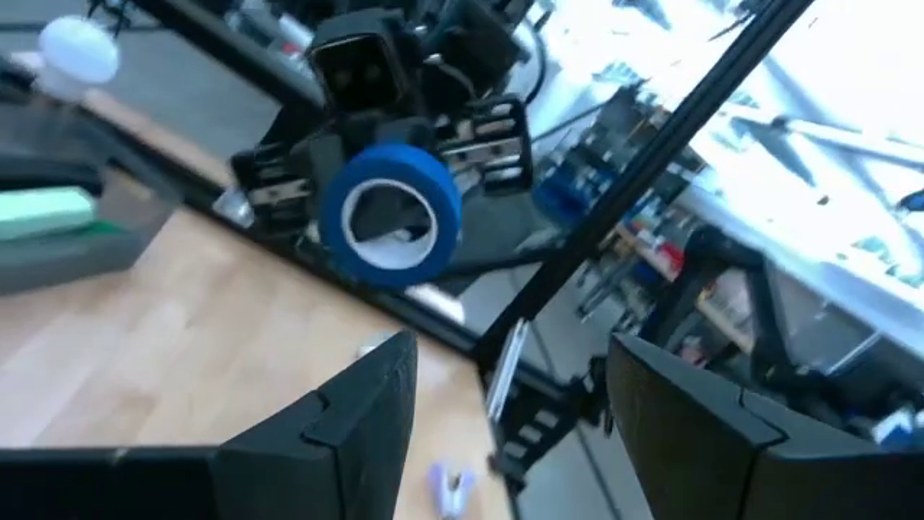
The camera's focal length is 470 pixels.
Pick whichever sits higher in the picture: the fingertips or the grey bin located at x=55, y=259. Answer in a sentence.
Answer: The grey bin located at x=55, y=259 is higher in the picture.
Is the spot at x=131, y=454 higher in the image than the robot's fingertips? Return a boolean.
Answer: False.
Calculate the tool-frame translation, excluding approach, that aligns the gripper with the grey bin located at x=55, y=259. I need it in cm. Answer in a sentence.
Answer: The alignment correction needed for the grey bin located at x=55, y=259 in the gripper frame is 33.4 cm to the left and 6.5 cm down.
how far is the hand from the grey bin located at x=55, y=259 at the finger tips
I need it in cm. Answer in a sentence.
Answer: The fingertips are 41.9 cm from the grey bin located at x=55, y=259.
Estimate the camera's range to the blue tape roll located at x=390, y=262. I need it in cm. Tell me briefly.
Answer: 21.3 cm.
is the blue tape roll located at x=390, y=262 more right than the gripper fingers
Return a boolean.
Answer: False
